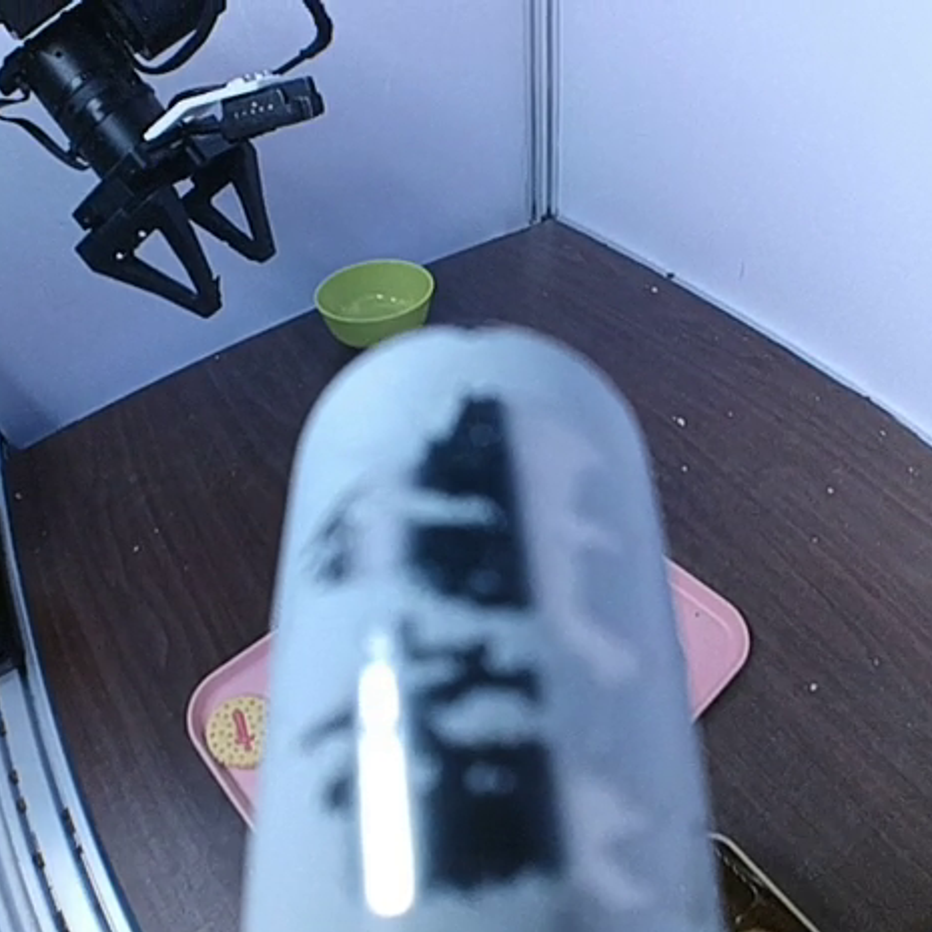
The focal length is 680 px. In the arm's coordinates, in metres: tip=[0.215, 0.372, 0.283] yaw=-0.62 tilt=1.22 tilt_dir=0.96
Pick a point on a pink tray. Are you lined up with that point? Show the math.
Pink tray: at (714, 632)
Going straight down, the gripper lands: below the picture
Error right in the picture ≈ 0.143 m
Error up in the picture ≈ 0.195 m
Picture right, in the arm's axes = (cos(yaw), sin(yaw)) = (cos(-0.62), sin(-0.62)) = (0.814, -0.581)
Picture up, in the arm's axes = (-sin(yaw), cos(yaw)) = (0.581, 0.814)
Move = error right × picture right + error up × picture up = 0.143 × (0.814, -0.581) + 0.195 × (0.581, 0.814) = (0.230, 0.076) m
Target = tip + move = (0.215, 0.372) + (0.230, 0.076) = (0.445, 0.448) m
Distance to move = √(0.230² + 0.076²) = 0.242 m
Lined up (within 0.02 m)? 0.242 ≥ 0.02, so no
